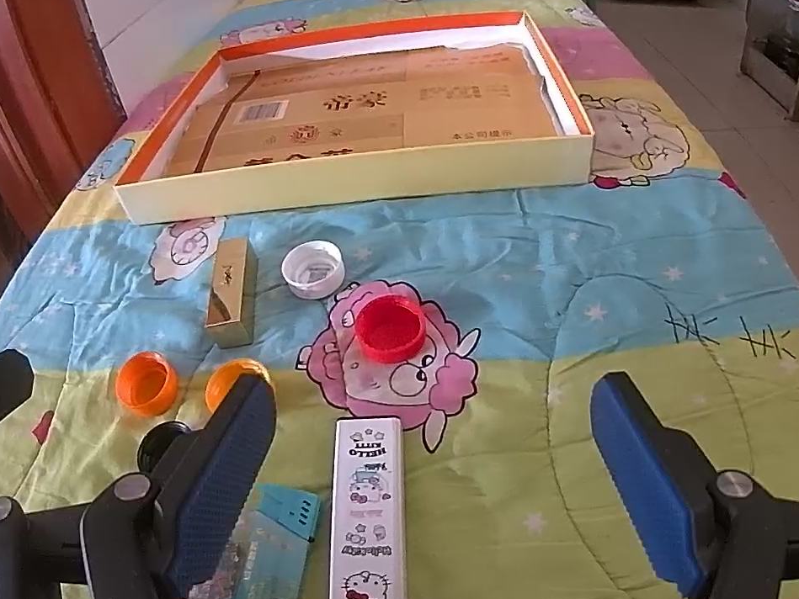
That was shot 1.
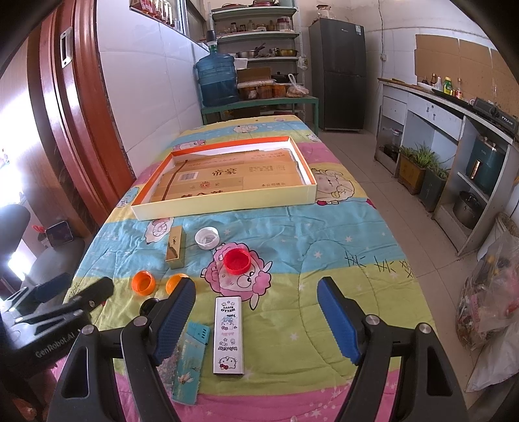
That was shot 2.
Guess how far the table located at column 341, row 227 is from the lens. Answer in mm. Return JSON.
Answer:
{"estimate_mm": 252}
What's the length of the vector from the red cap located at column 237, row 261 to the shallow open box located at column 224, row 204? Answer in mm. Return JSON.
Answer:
{"estimate_mm": 99}
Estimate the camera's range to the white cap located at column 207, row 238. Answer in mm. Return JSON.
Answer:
{"estimate_mm": 257}
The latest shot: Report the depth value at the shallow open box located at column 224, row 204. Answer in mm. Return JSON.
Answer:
{"estimate_mm": 288}
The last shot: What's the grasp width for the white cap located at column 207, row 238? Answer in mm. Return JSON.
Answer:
{"estimate_mm": 31}
